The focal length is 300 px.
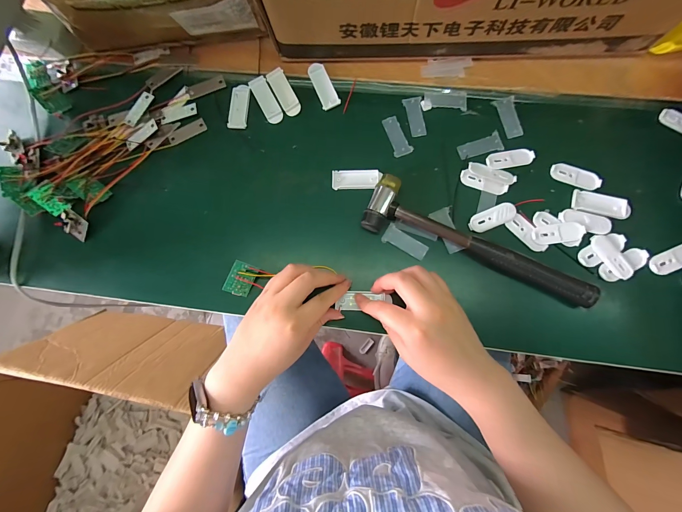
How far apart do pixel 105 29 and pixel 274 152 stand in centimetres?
23.4

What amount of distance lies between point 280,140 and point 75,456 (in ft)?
3.32

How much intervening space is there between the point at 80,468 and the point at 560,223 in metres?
1.18

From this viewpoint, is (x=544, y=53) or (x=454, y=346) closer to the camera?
(x=454, y=346)

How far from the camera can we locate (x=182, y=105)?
35.9cm

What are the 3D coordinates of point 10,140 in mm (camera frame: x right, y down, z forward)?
(-389, -135, 351)

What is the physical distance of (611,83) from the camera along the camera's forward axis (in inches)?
12.89

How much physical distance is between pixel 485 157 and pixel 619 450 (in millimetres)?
761

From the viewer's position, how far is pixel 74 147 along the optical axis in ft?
1.13

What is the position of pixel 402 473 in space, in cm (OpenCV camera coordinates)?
(5.2, 18.2, 25.0)

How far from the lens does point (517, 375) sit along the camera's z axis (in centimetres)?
94.9

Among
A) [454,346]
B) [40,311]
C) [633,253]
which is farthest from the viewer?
[40,311]

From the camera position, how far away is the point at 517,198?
0.32 meters

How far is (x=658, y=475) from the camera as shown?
0.58 metres

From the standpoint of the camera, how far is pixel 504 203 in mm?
313

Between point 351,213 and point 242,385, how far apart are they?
0.20 metres

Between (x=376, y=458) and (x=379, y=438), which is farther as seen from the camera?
(x=379, y=438)

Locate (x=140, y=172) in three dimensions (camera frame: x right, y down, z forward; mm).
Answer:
(-234, -97, 348)

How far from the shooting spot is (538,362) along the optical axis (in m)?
0.94

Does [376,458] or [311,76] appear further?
[311,76]

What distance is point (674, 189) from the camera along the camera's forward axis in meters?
0.31

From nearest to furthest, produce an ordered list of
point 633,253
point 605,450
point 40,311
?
point 633,253, point 605,450, point 40,311

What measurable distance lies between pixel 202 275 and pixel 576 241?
39.3 centimetres
